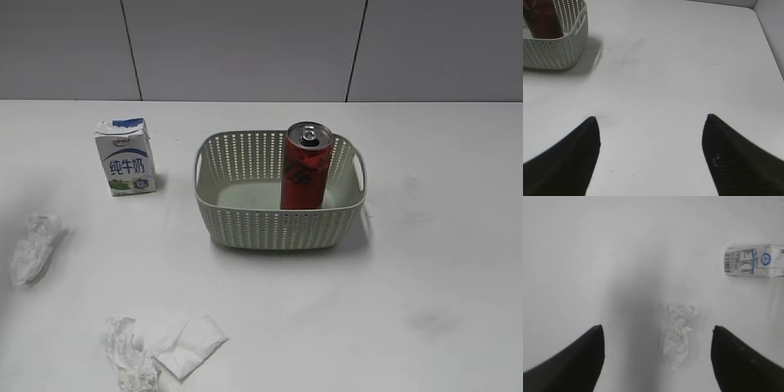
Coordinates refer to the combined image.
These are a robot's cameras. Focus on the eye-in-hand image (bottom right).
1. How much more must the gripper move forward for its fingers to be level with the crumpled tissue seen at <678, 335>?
158 mm
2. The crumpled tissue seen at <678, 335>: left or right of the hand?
right
